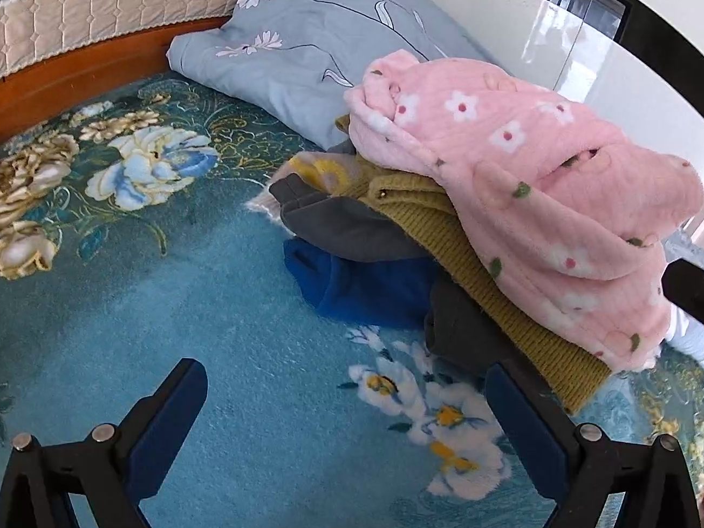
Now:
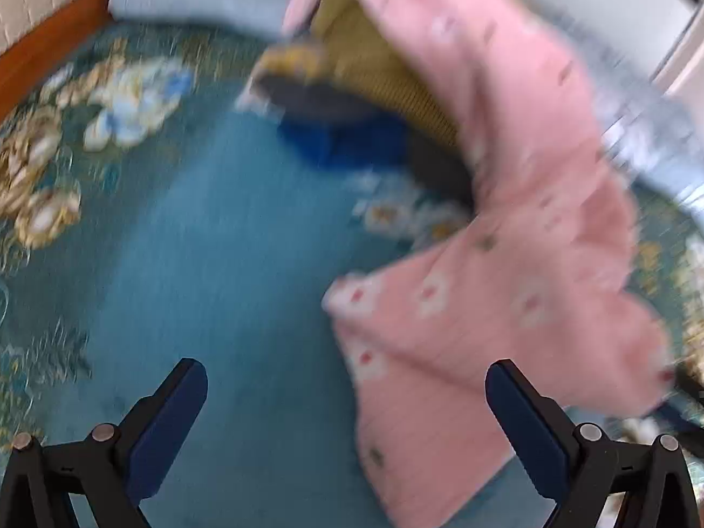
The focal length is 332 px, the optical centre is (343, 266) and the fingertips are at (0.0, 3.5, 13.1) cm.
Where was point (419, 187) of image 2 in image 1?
[430, 362]
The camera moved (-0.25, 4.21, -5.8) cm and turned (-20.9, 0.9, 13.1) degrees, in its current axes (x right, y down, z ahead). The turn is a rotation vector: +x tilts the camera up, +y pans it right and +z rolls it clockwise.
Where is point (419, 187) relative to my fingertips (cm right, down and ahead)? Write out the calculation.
Match in image 1: (430, 362)
Lens distortion: too large to triangulate
Depth by eye ≈ 35.3 cm
Right of the camera ≈ 8.4 cm
Down from the camera ≈ -8.7 cm
Offset = (right, down, depth) - fingertips = (8.4, -8.7, 35.3) - (0.0, 3.5, 13.1) = (8.4, -12.2, 22.2) cm
Would the fingertips close on that exact spot? no
